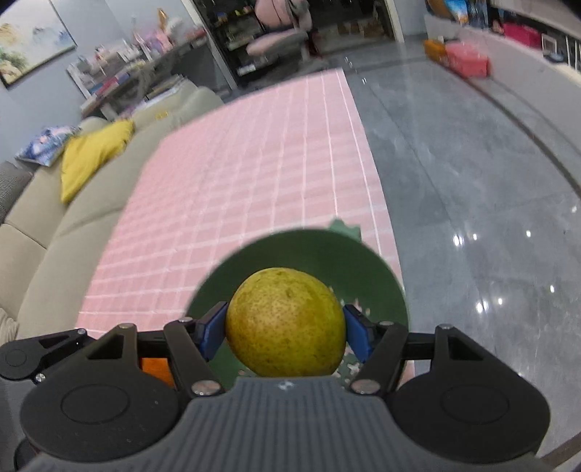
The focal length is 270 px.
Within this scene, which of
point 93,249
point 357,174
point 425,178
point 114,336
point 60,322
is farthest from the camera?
point 425,178

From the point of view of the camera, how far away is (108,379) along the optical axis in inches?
2.03

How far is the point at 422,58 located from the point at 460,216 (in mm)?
1628

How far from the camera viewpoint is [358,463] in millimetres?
35

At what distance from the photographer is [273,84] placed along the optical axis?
72.82 inches

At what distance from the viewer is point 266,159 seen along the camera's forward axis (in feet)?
1.651

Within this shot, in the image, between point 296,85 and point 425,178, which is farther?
point 425,178

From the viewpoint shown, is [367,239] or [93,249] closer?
[367,239]

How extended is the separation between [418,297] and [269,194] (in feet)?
1.579

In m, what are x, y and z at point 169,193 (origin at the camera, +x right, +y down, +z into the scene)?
(-0.276, -0.119, 0.584)

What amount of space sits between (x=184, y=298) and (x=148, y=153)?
0.783 metres

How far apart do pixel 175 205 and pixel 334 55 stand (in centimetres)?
246.7

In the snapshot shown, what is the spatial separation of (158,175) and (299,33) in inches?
64.86

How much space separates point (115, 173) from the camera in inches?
35.20

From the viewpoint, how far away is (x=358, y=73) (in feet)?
5.393

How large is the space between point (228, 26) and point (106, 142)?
1729 millimetres

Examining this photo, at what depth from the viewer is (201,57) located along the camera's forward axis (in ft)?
6.993

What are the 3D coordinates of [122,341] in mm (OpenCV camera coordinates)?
(-57, 33, 77)

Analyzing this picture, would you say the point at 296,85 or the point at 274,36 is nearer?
the point at 296,85

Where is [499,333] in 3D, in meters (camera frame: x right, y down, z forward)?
(0.517, 0.218, 0.490)

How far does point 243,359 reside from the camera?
110 mm

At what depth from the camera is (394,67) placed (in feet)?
5.087

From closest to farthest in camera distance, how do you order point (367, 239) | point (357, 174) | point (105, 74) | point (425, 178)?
point (367, 239)
point (357, 174)
point (425, 178)
point (105, 74)
